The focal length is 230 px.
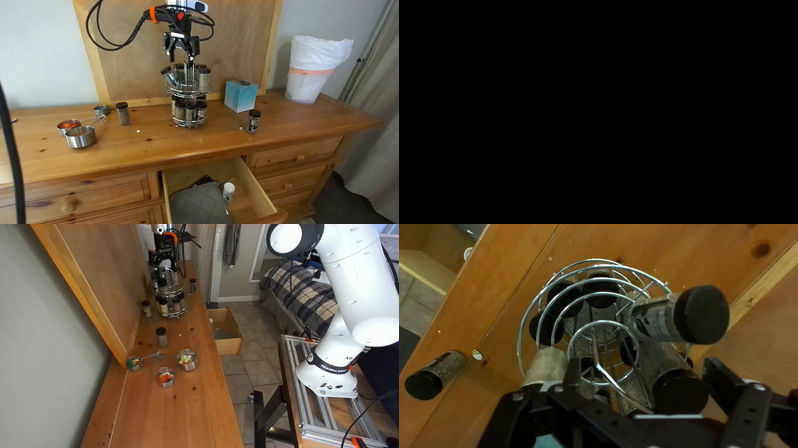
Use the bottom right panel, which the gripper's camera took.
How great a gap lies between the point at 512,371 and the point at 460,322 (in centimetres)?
11.7

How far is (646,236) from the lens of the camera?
1.122 ft

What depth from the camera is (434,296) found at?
1088 millimetres

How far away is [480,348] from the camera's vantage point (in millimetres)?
391

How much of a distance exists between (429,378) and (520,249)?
0.222m

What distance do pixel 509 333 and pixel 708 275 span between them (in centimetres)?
34.0

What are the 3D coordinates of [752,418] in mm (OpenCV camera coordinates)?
(57, 31, 86)

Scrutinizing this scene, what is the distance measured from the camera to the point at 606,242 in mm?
342

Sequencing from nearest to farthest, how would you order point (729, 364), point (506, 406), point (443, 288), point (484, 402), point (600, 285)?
point (506, 406) < point (600, 285) < point (729, 364) < point (484, 402) < point (443, 288)

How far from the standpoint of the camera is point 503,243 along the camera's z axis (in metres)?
0.335

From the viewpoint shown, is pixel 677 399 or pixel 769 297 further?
pixel 769 297

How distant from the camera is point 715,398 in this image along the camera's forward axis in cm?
14.3

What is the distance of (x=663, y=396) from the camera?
17.2 cm

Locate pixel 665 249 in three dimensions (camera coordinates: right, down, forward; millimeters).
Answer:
(100, -136, 350)

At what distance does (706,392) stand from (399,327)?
143.3cm

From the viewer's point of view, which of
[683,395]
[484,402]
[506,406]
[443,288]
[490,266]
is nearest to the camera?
[506,406]

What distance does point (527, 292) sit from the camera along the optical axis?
14.23 inches

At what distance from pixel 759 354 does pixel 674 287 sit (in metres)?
0.154

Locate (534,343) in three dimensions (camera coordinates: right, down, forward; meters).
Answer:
(-0.112, 0.010, 0.390)

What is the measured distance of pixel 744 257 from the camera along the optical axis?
0.363 metres

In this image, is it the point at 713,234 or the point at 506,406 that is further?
the point at 713,234

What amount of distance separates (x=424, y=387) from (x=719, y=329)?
1.215ft

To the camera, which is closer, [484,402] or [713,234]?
[713,234]
